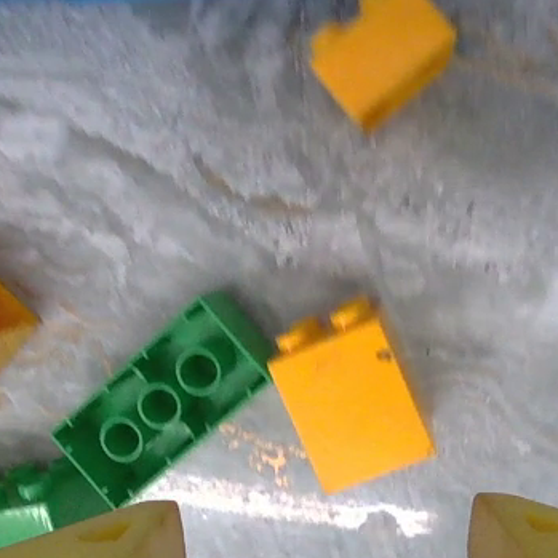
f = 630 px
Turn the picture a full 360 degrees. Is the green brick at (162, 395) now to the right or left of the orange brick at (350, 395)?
Left.
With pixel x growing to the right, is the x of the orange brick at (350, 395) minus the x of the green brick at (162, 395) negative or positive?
Positive.
